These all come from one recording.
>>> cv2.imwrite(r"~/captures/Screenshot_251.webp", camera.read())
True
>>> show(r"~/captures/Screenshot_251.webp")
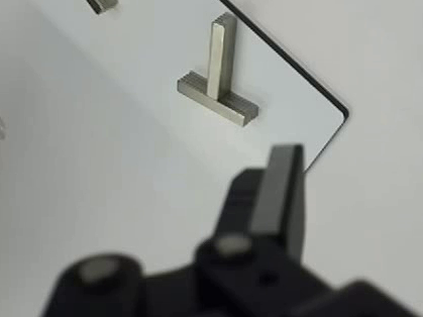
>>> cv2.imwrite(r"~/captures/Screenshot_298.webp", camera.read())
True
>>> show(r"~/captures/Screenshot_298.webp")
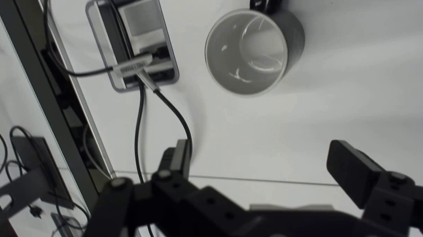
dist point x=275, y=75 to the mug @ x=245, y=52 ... 0.063 m
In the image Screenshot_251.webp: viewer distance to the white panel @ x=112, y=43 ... 0.609 m
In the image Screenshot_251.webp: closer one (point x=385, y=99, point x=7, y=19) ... point x=385, y=99
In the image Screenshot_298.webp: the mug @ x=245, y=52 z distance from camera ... 0.323 m
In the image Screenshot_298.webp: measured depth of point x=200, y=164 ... 0.476 m
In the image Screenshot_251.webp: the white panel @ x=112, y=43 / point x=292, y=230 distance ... 0.496 m
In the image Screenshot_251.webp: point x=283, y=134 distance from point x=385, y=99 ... 0.096 m
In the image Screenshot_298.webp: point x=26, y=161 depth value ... 0.807 m
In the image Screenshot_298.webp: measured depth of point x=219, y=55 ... 0.272 m
